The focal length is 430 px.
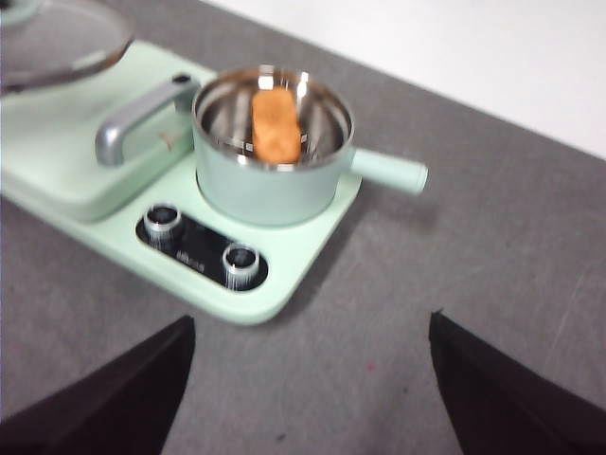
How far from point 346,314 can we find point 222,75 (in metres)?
0.276

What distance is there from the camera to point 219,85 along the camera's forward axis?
0.436 meters

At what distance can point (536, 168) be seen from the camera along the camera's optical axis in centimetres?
65.7

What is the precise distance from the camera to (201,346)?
1.305 feet

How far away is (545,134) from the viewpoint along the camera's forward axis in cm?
72.5

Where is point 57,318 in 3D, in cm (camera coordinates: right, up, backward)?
(-23.2, -8.4, -39.3)

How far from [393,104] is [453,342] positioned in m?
0.656

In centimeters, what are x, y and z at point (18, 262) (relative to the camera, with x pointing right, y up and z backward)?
(-28.7, -3.6, -42.1)

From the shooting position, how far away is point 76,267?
42.7 cm

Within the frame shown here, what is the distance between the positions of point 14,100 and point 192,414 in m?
0.365

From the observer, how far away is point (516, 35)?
0.659 metres

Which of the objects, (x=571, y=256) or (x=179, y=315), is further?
(x=571, y=256)

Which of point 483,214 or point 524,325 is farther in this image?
point 483,214

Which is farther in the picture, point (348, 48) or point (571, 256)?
point (348, 48)

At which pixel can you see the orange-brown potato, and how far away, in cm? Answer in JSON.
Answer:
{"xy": [276, 124], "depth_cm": 41.0}

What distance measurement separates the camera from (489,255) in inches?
20.80

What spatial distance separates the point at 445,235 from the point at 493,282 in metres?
0.079

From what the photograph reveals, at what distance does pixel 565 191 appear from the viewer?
0.632 metres
